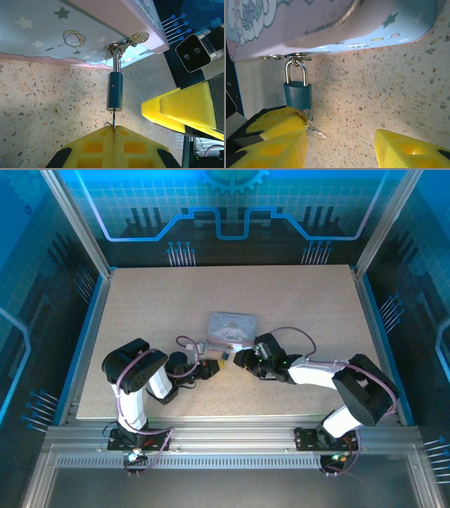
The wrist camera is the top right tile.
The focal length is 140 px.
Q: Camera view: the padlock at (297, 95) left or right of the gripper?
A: The padlock at (297, 95)? left.
